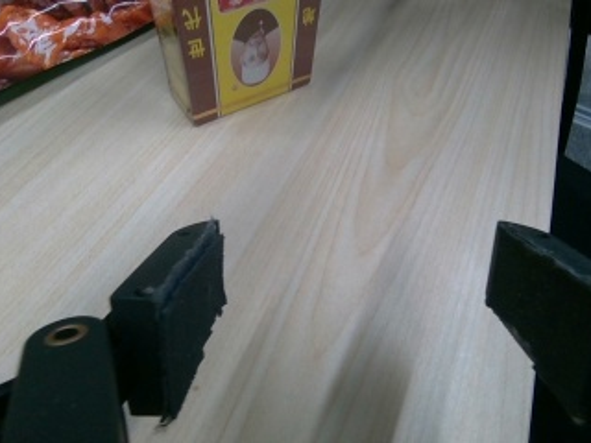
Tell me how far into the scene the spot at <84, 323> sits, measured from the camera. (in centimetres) Around 6.8 cm
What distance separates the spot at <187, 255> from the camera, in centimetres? Around 8.0 cm
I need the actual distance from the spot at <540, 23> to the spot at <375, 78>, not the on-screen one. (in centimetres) Around 13.2 cm
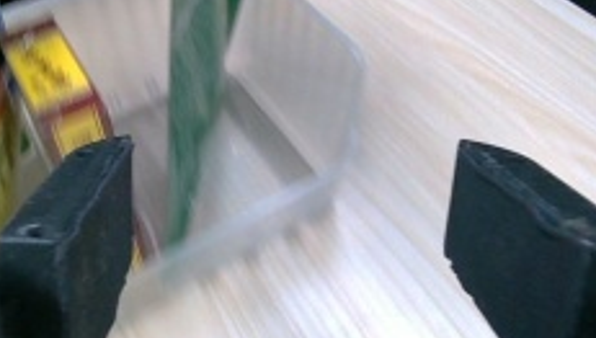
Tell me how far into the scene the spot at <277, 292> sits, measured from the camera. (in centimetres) Around 28.2 cm
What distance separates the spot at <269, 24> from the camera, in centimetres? Around 31.2 cm
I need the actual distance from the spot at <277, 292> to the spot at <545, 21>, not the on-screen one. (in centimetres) Around 28.3 cm
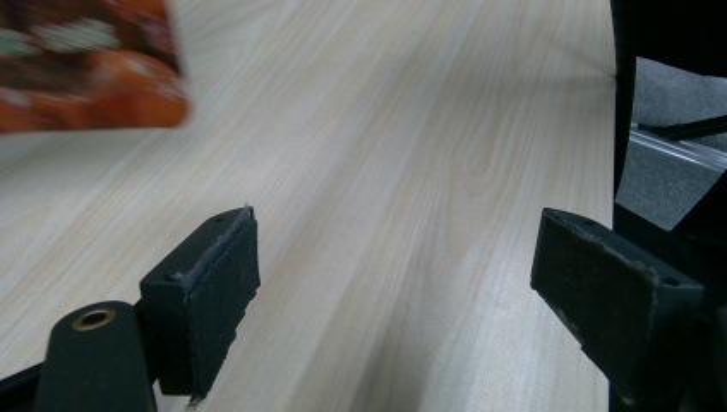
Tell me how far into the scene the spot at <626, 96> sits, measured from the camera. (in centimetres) Around 25.0 cm
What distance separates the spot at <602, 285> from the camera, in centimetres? Around 7.5 cm
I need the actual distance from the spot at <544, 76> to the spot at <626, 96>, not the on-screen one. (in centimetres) Around 6.0 cm
